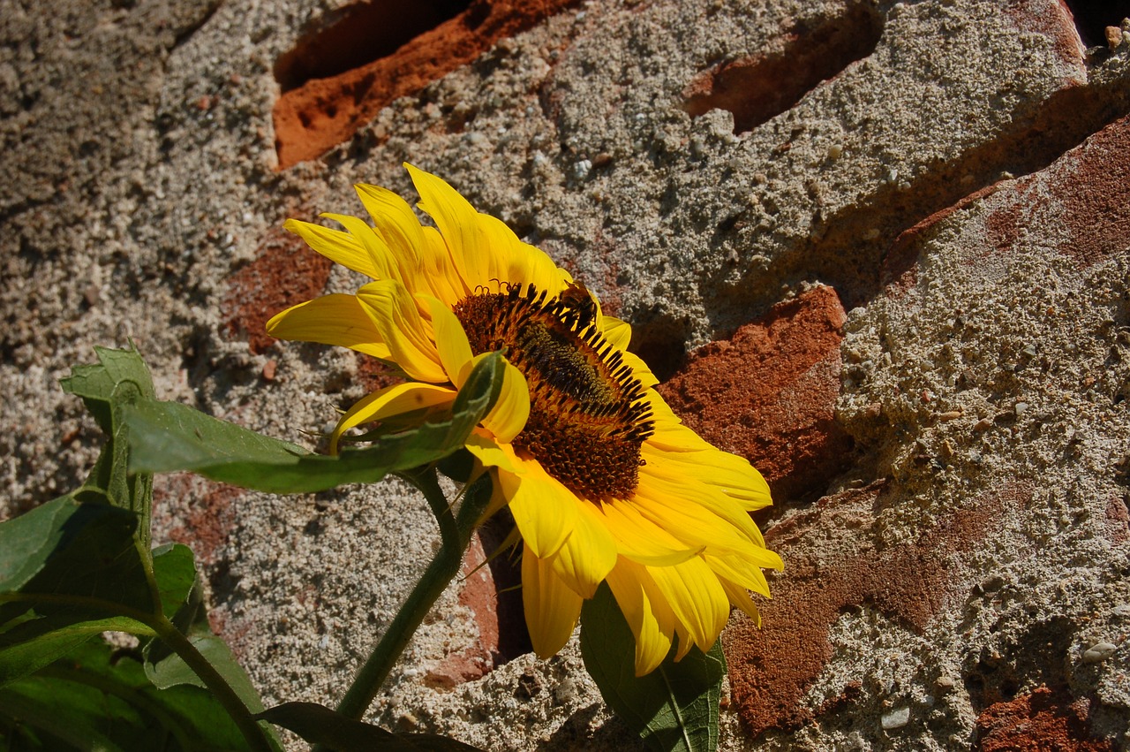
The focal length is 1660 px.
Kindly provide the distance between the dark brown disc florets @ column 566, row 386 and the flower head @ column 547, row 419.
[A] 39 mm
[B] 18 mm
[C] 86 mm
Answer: B
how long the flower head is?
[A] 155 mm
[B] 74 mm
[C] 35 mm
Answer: A
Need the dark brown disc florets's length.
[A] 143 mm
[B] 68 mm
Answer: B
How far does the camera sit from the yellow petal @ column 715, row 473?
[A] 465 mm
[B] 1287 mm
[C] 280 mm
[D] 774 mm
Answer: A
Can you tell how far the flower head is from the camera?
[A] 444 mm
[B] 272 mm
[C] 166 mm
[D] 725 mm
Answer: A
